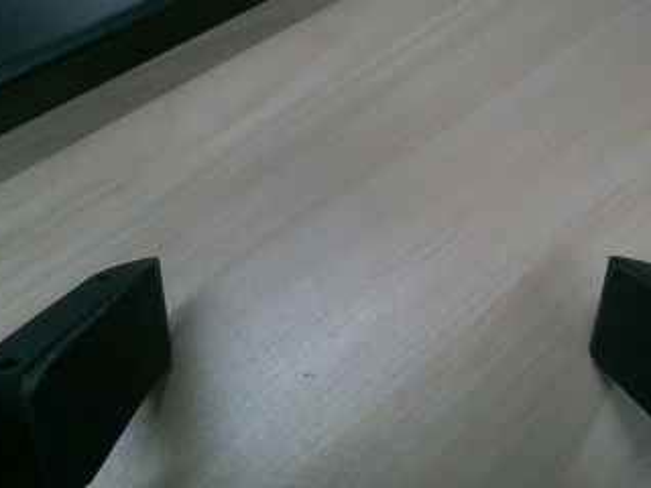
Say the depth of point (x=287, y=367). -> Around 5.1 inches
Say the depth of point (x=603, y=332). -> Around 3.7 inches
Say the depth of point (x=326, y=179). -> Around 5.9 inches
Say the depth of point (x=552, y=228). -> Around 5.6 inches
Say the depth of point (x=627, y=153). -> Around 5.9 inches
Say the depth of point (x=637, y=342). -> Around 3.3 inches
